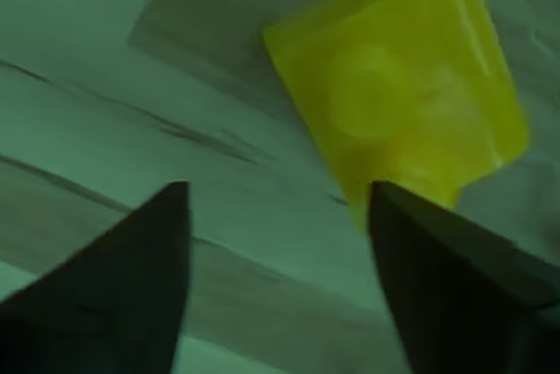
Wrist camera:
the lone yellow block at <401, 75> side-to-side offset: 34 mm to the right
